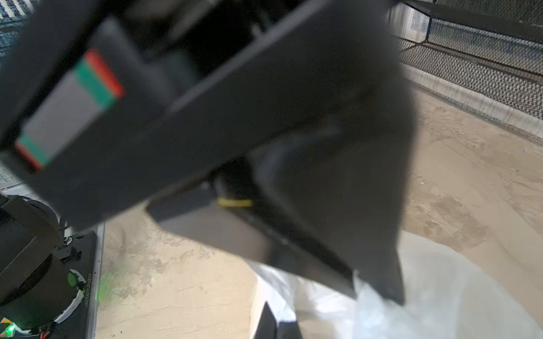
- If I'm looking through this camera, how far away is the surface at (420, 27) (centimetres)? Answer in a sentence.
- The camera depth at the surface at (420, 27) is 59.8 centimeters.
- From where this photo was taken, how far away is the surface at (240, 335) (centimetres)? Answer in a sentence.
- The range from the camera to the surface at (240, 335) is 27.0 centimeters.
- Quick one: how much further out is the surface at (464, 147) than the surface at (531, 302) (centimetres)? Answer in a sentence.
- The distance from the camera to the surface at (464, 147) exceeds that to the surface at (531, 302) by 19.4 centimeters.
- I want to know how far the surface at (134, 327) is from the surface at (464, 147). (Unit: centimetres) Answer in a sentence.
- The surface at (464, 147) lies at a distance from the surface at (134, 327) of about 57.2 centimeters.
